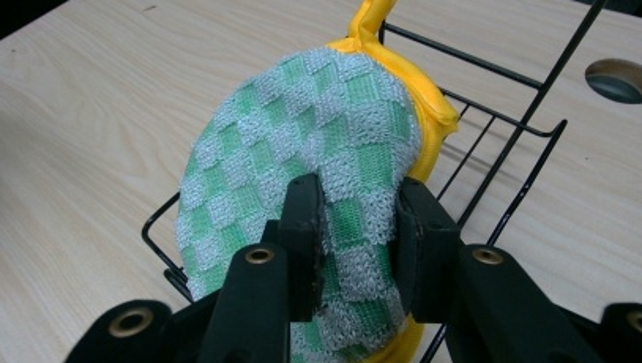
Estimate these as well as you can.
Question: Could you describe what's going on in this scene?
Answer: A black gripper has its fingers on either side of a soft, green and silvery-grey checked fabric item with yellow trim. Behind and beneath it is a black wire rack, standing on a pale wood-grain table with a round hole in its surface.

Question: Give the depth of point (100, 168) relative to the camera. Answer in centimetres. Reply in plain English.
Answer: Point (100, 168) sits about 27.2cm away.

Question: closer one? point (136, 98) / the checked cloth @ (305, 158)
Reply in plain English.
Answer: The checked cloth @ (305, 158).

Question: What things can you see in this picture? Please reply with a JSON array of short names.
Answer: ["checked fabric pad or mitt", "black wire rack", "black gripper fingers", "wood-grain tabletop", "round hole in the tabletop"]

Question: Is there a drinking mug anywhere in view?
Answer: No, there isn't a mug in view.

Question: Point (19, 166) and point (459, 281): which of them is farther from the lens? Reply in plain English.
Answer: Point (19, 166), by depth.

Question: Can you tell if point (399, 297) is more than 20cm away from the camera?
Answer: no

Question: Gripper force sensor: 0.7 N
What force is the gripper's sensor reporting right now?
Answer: 0.7 N

